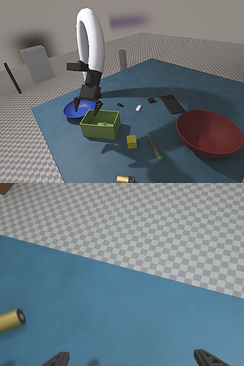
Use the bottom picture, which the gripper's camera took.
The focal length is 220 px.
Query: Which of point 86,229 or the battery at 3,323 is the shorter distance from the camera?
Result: battery at 3,323
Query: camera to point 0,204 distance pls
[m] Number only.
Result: 1.70
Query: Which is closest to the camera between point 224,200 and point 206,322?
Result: point 206,322
